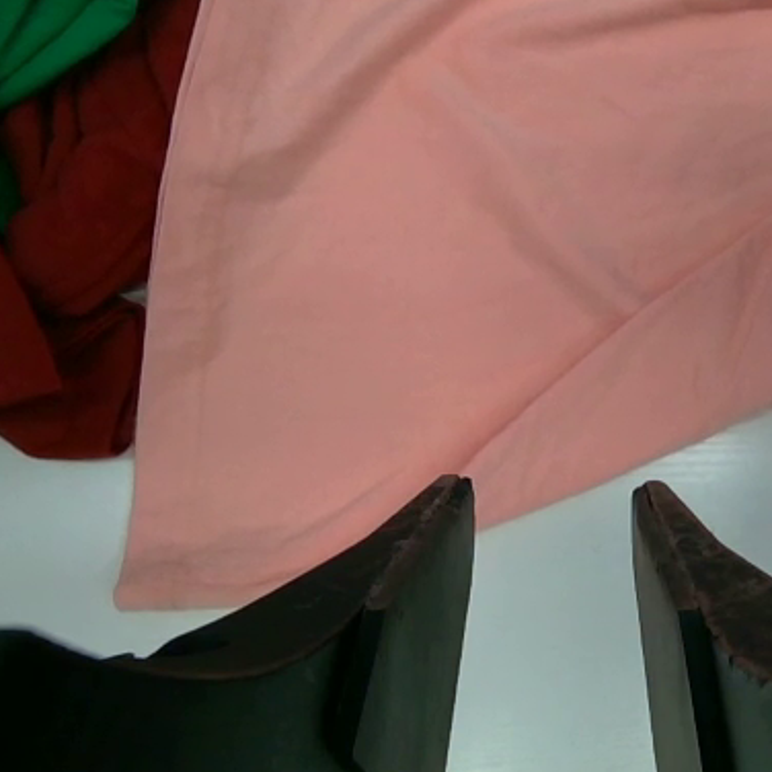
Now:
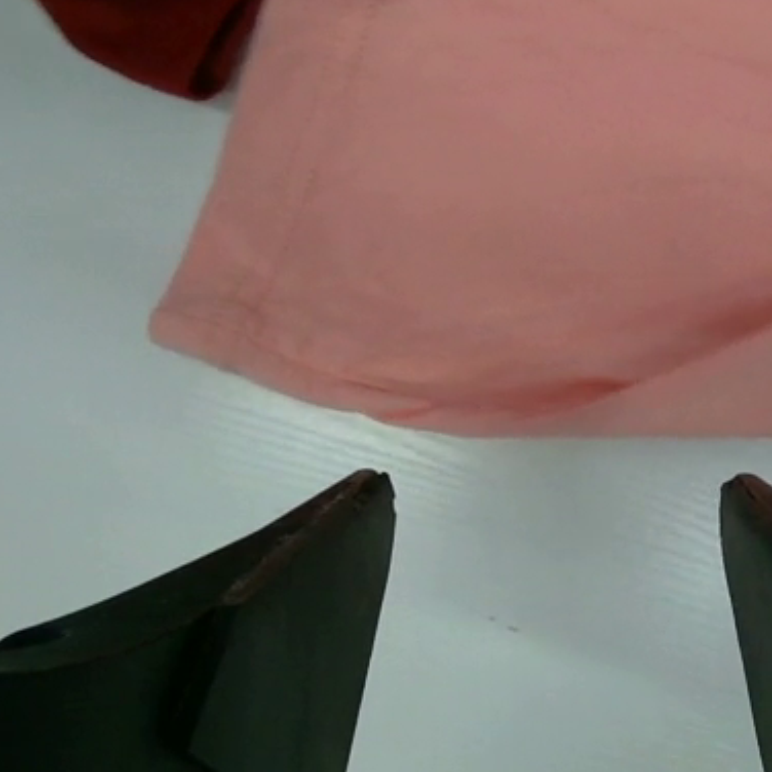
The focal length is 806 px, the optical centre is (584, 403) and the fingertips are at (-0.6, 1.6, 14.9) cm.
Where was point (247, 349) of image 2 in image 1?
[182, 589]
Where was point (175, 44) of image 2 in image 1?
[96, 428]
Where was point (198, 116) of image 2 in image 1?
[117, 464]
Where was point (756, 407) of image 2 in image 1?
[498, 500]
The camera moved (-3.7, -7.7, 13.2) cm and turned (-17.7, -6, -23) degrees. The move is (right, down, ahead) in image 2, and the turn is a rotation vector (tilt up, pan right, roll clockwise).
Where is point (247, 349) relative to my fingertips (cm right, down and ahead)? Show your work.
Match in image 1: (182, 589)
Lens distortion: small
With the camera's turn undone = (182, 589) rotated by (17.7, 6, 23) degrees = (289, 192)
Shift in y = 192 - 349 = -157 px
Pixels from centre = 192 - 403 = -211 px
Depth = (focal length * move down - pixels from centre * move ahead) / shift = (806 * (-7.7) - (-211) * 13.2) / (-157) = (-6206.2 - (-2785.2)) / (-157) = -3421 / (-157) = 21.8 cm
Right of the camera = (x - centre x) * depth / focal length = (247 - 584) * 21.8 / 806 = -9.1 cm
Down from the camera = (y - centre y) * depth / focal length = (349 - 403) * 21.8 / 806 = -1.5 cm
Offset = (right, down, depth) - fingertips = (-9.1, -1.5, 21.8) - (-0.6, 1.6, 14.9) = (-8.5, -3.1, 6.9) cm
If I closed now, would that point be between the fingertips? no
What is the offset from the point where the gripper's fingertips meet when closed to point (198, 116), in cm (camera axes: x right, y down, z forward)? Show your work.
Match in image 1: (117, 464)
Lens distortion: small
With the camera's turn undone = (117, 464) rotated by (17.7, 6, 23) degrees = (262, 46)
Shift in y = 46 - 116 = -70 px
Pixels from centre = 46 - 403 = -357 px
Depth = (focal length * move down - pixels from centre * move ahead) / shift = (806 * (-7.7) - (-357) * 13.2) / (-70) = (-6206.2 - (-4712.4)) / (-70) = -1493.8 / (-70) = 21.3 cm
Right of the camera ≈ -10.4 cm
Down from the camera ≈ -7.7 cm
Offset = (right, down, depth) - fingertips = (-10.4, -7.7, 21.3) - (-0.6, 1.6, 14.9) = (-9.8, -9.3, 6.4) cm
If I closed now, would that point be between the fingertips? no
